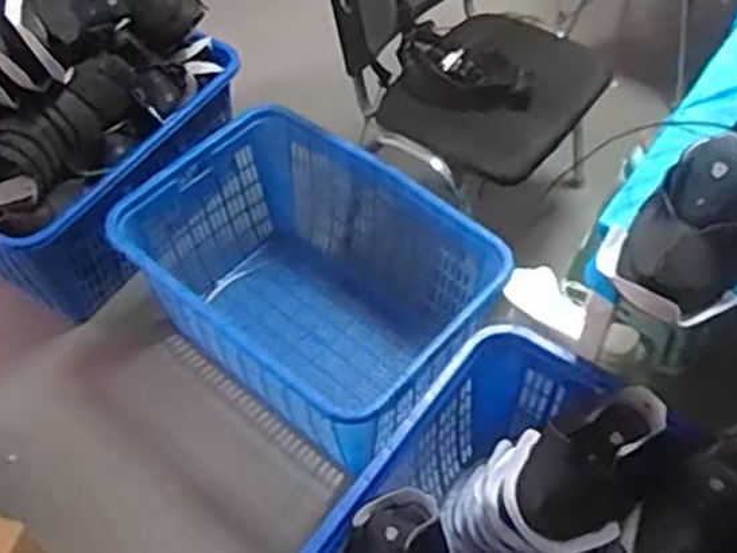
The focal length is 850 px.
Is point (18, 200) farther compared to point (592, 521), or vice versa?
point (18, 200)

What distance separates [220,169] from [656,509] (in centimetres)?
124.5

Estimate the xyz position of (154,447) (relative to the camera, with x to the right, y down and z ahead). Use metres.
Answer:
(-0.522, 0.416, 2.069)

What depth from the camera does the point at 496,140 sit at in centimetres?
186.7

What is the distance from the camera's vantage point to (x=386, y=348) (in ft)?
6.675

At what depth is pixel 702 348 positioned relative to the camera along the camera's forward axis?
1.987 m

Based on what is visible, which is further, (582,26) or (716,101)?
(582,26)

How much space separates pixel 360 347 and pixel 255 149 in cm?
54.0

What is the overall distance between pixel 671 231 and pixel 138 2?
4.217 feet

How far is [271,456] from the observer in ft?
6.309

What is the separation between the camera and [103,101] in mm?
1851

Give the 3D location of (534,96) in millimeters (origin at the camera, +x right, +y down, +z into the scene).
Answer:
(362, -393, 1852)

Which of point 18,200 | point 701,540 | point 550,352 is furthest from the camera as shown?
point 18,200

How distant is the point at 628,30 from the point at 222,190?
1327mm

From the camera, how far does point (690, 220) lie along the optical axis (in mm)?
1130

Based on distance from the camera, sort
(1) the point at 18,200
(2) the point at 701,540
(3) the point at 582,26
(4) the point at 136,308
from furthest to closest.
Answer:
(3) the point at 582,26 > (4) the point at 136,308 > (1) the point at 18,200 > (2) the point at 701,540

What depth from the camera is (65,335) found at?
7.073 ft

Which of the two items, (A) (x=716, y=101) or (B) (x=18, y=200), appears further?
(B) (x=18, y=200)

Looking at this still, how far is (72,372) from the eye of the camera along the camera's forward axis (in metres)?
2.158

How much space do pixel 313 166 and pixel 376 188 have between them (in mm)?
205

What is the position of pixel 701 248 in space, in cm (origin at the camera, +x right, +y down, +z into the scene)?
(44.4, -3.7, 113.0)

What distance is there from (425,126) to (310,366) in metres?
0.641

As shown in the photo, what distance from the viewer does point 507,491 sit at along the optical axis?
1.475 m
